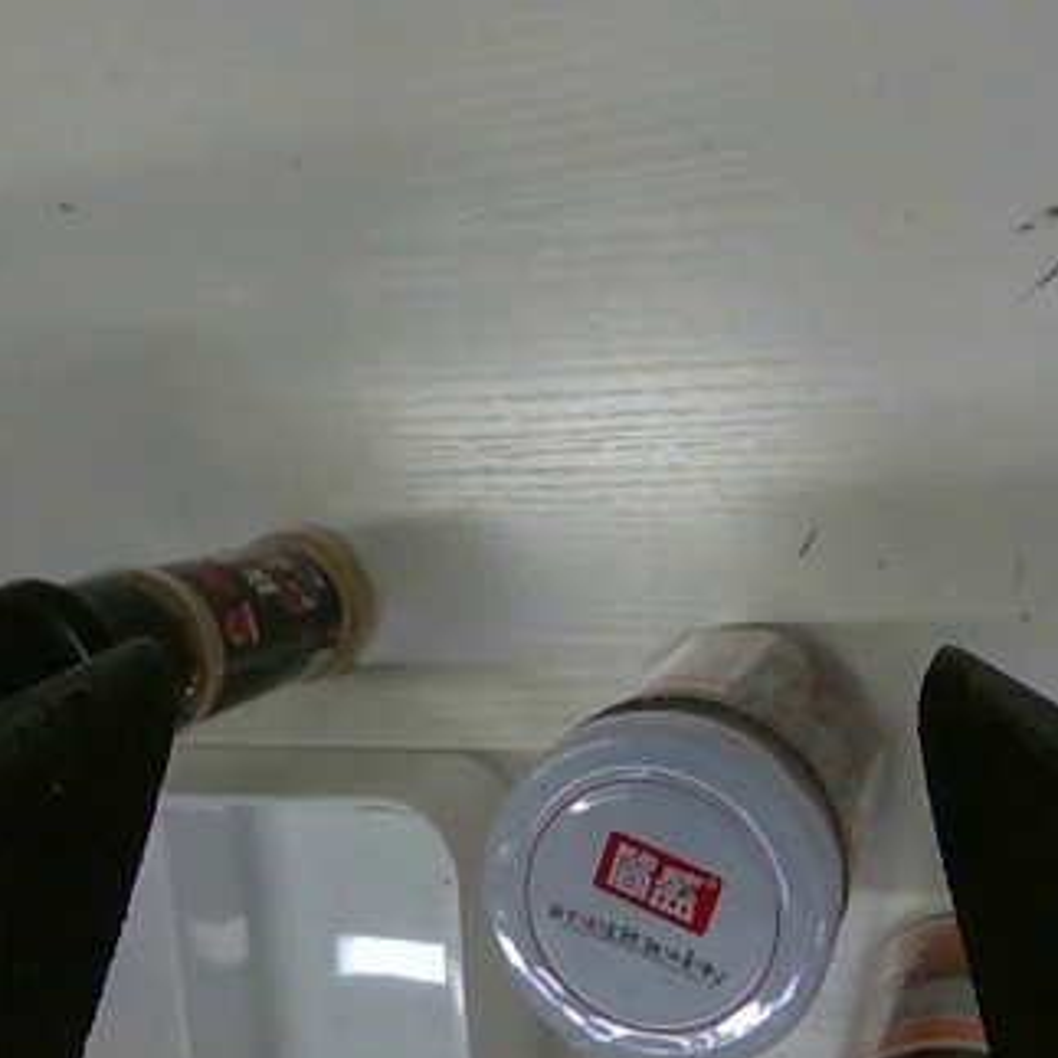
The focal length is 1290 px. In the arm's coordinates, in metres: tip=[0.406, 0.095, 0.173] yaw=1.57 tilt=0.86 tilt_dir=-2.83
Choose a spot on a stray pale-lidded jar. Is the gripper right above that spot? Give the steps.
Stray pale-lidded jar: at (669, 876)
Spot straight below the gripper: (798, 552)
Error right in the image ≈ -0.003 m
Error up in the image ≈ -0.046 m
Image right, in the arm's axes = (cos(yaw), sin(yaw)) = (cos(1.57), sin(1.57)) = (0.001, 1.000)
Image up, in the arm's axes = (-sin(yaw), cos(yaw)) = (-1.000, 0.001)
Move = error right × image right + error up × image up = -0.003 × (0.001, 1.000) + (-0.046) × (-1.000, 0.001) = (0.046, -0.003) m
Target = tip + move = (0.406, 0.095) + (0.046, -0.003) = (0.452, 0.092) m
Distance to move = √(0.046² + (-0.003)²) = 0.046 m
Lined up (within 0.02 m)? 0.046 ≥ 0.02, so no
